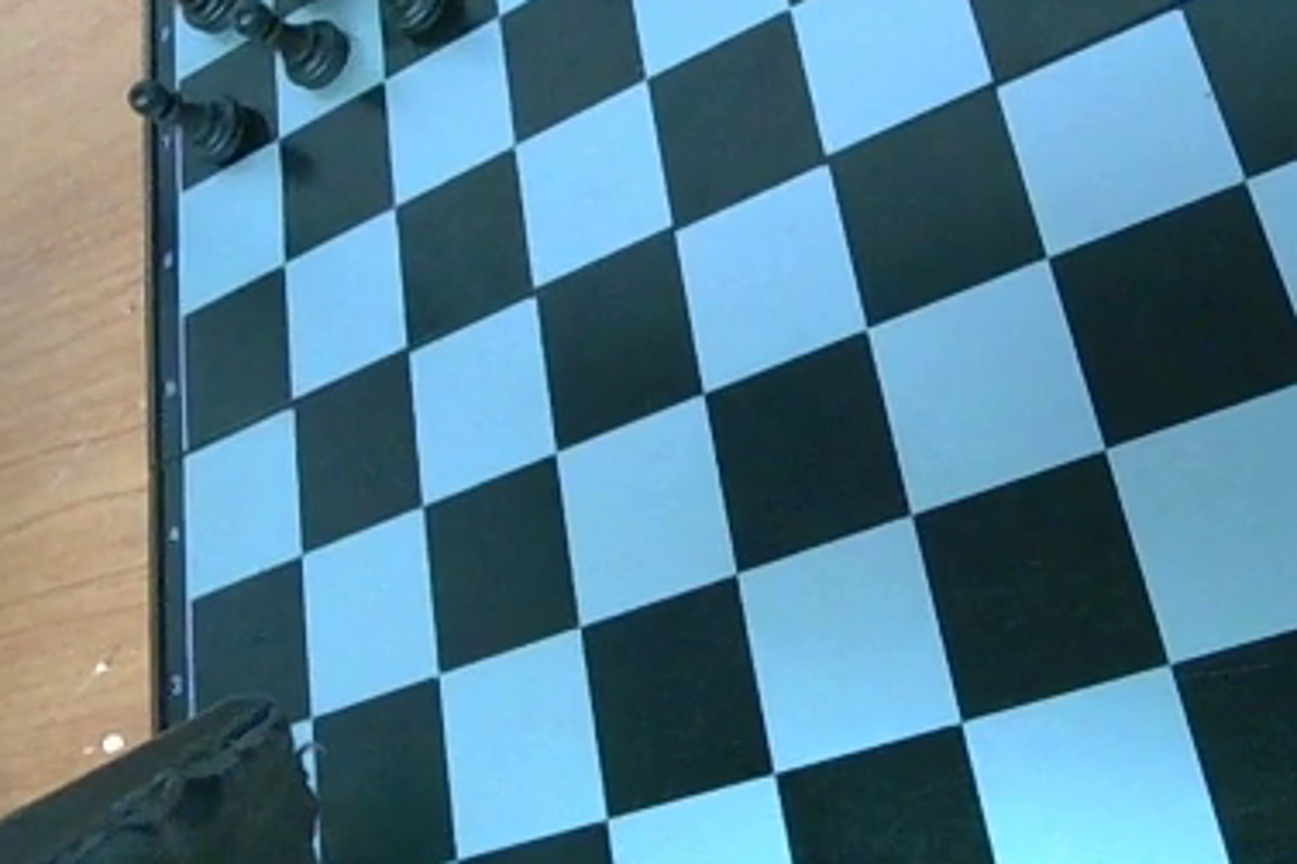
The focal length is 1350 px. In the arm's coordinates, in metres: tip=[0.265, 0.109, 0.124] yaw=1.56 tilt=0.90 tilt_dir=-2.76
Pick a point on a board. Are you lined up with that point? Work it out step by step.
Board: pixel (882, 445)
Spot straight below the gripper: (1202, 772)
Offset right in the picture ≈ -0.046 m
Offset up in the picture ≈ 0.049 m
Picture right, in the arm's axes = (cos(yaw), sin(yaw)) = (cos(1.56), sin(1.56)) = (0.011, 1.000)
Picture up, in the arm's axes = (-sin(yaw), cos(yaw)) = (-1.000, 0.011)
Move = offset right × picture right + offset up × picture up = -0.046 × (0.011, 1.000) + 0.049 × (-1.000, 0.011) = (-0.050, -0.045) m
New position = tip + move = (0.265, 0.109) + (-0.050, -0.045) = (0.215, 0.064) m
Distance to move = √((-0.050)² + (-0.045)²) = 0.067 m
Lined up (within 0.02 m)? 0.067 ≥ 0.02, so no
